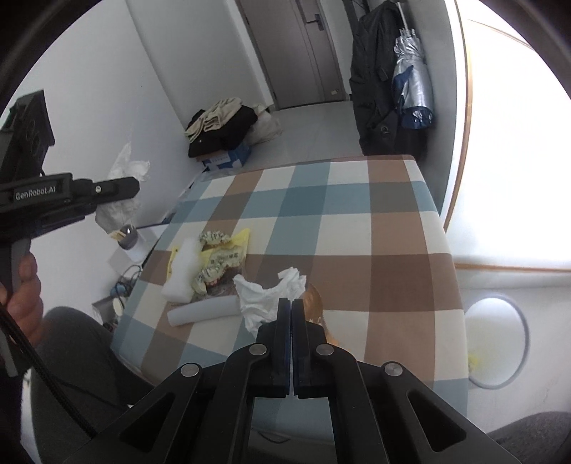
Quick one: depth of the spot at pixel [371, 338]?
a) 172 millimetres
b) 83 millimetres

a) 172 millimetres

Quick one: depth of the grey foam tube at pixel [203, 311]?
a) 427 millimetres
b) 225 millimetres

b) 225 millimetres

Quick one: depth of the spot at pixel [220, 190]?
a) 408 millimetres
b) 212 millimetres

a) 408 millimetres

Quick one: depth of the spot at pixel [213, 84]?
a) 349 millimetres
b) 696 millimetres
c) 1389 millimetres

c) 1389 millimetres

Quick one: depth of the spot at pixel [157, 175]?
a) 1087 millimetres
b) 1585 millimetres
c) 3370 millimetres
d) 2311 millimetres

a) 1087 millimetres

